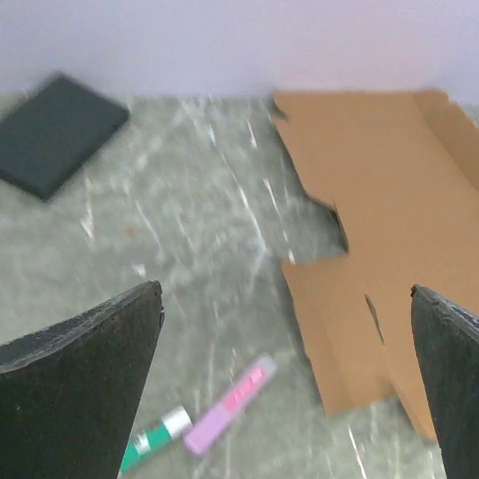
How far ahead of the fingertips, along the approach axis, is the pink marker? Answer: About 45 millimeters.
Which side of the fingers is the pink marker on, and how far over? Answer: 75 millimeters to the left.
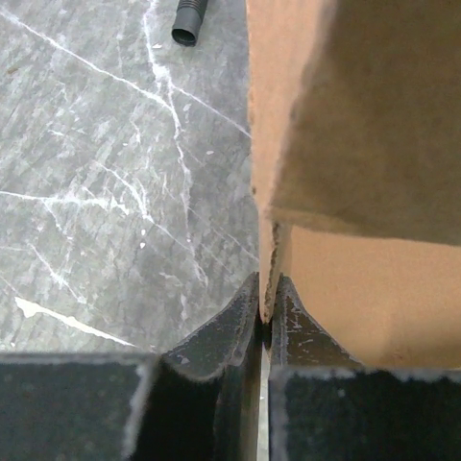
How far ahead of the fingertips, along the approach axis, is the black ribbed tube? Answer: About 306 millimeters.
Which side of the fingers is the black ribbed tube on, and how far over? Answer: 91 millimeters to the left.
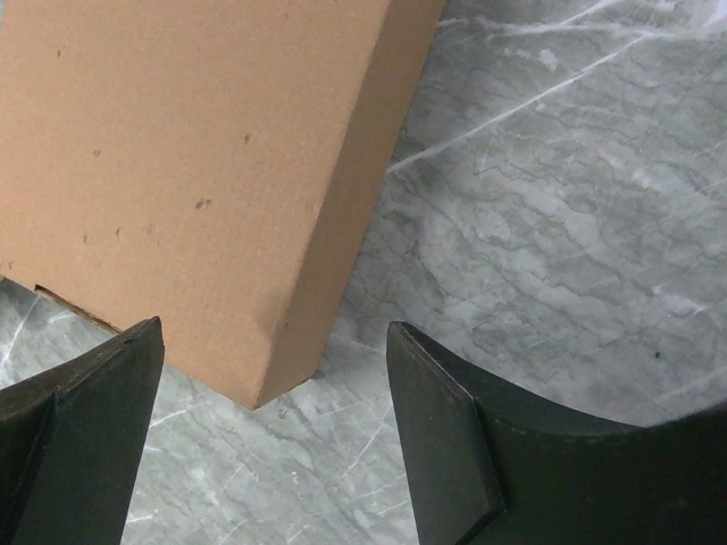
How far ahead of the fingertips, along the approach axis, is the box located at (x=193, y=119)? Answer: About 81 millimeters.
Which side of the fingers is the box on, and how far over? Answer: 33 millimeters to the left.
